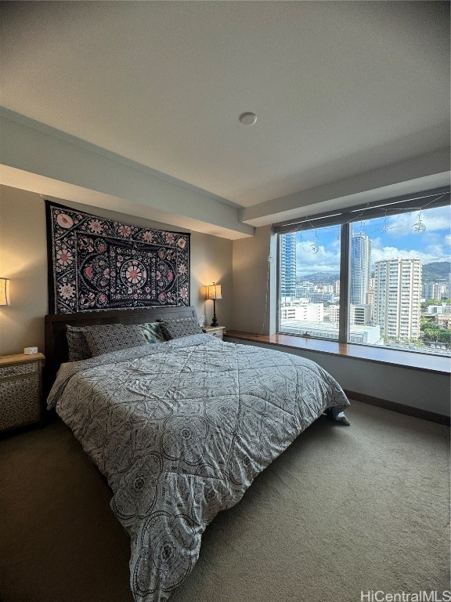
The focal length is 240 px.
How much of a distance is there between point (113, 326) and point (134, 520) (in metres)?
1.94

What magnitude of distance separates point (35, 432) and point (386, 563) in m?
2.80

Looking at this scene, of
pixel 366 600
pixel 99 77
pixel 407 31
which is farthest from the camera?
pixel 99 77

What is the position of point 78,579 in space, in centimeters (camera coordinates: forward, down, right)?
(109, 128, -68)

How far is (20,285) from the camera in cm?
236

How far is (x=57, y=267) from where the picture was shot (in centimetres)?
254

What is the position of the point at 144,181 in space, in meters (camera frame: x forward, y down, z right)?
(2.68, -1.35, -0.91)

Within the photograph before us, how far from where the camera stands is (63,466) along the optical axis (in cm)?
183

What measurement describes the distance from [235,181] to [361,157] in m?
1.35

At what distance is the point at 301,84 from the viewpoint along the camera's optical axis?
1.55 metres

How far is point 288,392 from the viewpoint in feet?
5.94

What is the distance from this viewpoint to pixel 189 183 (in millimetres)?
2990

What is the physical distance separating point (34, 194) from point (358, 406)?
4.16 meters

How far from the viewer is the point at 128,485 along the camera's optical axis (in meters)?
1.10

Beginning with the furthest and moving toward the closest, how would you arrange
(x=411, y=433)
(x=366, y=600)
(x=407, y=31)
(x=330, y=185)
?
1. (x=330, y=185)
2. (x=411, y=433)
3. (x=407, y=31)
4. (x=366, y=600)

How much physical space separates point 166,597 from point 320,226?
150 inches

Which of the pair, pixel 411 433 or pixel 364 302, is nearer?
pixel 411 433

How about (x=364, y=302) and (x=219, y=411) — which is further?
(x=364, y=302)

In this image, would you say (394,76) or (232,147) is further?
(232,147)

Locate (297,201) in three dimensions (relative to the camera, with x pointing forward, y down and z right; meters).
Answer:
(3.21, -1.34, 0.98)

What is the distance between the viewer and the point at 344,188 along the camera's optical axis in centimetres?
282

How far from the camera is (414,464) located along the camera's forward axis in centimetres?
181

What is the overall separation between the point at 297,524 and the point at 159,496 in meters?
0.87
